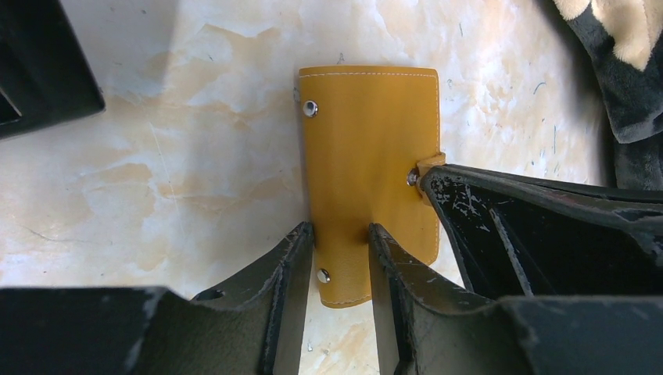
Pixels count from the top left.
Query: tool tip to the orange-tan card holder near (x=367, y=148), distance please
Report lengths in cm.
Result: 3.8cm
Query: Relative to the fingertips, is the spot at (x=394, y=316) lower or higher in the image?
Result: lower
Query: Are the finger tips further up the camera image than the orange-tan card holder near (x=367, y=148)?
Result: no
